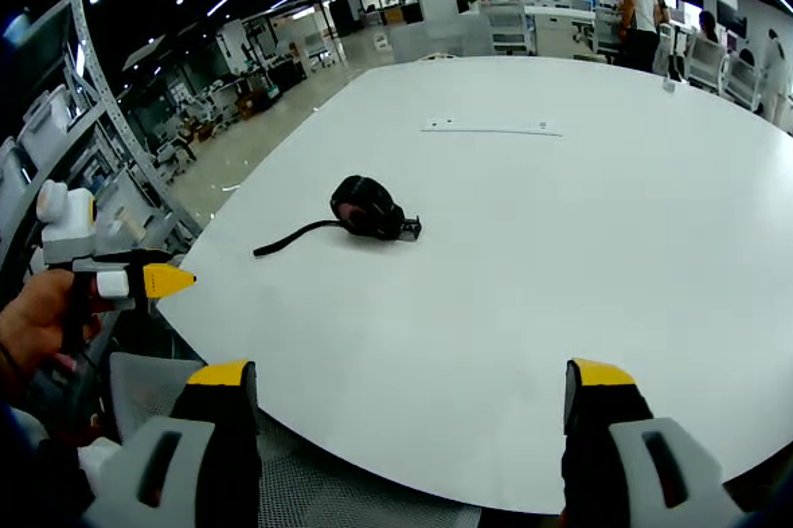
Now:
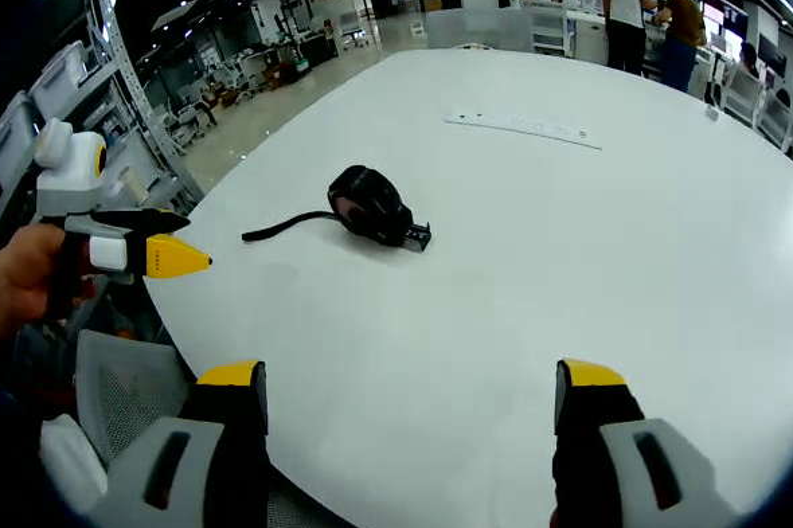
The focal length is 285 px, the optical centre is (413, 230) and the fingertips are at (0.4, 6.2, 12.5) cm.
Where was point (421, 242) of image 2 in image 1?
[414, 232]
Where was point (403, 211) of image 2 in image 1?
[396, 209]
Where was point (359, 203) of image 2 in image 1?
[359, 206]
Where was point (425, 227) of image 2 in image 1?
[415, 220]
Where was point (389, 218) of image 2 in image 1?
[385, 216]
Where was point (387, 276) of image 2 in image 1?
[387, 271]
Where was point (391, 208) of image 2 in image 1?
[386, 208]
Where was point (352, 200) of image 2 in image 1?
[353, 204]
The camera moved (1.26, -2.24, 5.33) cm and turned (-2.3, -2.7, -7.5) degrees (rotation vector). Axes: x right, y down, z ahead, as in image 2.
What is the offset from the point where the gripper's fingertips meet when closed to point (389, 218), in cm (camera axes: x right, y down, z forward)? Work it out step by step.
In image 1: (385, 216)
Lens distortion: small
With the camera's turn undone = (385, 216) rotated by (2.3, 2.7, 7.5) degrees = (401, 202)
Disparity in y = 202 - 218 = -16 px
Pixels from centre = 202 - 230 = -28 px
Depth = (focal length * move down - pixels from centre * move ahead) / disparity = (285 * (-2.24) - (-28) * 5.33) / (-16) = (-638.4 - (-149.24)) / (-16) = -489.16 / (-16) = 30.6 cm
Right of the camera = (x - centre x) * depth / focal length = (389 - 413) * 30.6 / 285 = -2.6 cm
Down from the camera = (y - centre y) * depth / focal length = (218 - 230) * 30.6 / 285 = -1.3 cm
Offset = (right, down, depth) - fingertips = (-2.6, -1.3, 30.6) - (0.4, 6.2, 12.5) = (-3.0, -7.5, 18.1) cm
If I closed now, would that point be between the fingertips? no
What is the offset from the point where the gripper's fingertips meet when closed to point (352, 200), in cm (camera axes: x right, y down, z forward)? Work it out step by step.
In image 1: (353, 204)
Lens distortion: small
With the camera's turn undone = (353, 204) rotated by (2.3, 2.7, 7.5) degrees = (371, 186)
Disparity in x = 371 - 352 = 19 px
Pixels from centre = 371 - 413 = -42 px
Depth = (focal length * move right - pixels from centre * move ahead) / disparity = (285 * 1.26 - (-42) * 5.33) / 19 = (359.1 - (-223.86)) / 19 = 582.96 / 19 = 30.7 cm
Right of the camera = (x - centre x) * depth / focal length = (352 - 413) * 30.7 / 285 = -6.6 cm
Down from the camera = (y - centre y) * depth / focal length = (200 - 230) * 30.7 / 285 = -3.2 cm
Offset = (right, down, depth) - fingertips = (-6.6, -3.2, 30.7) - (0.4, 6.2, 12.5) = (-7.0, -9.4, 18.2) cm
If I closed now, would that point be between the fingertips? no
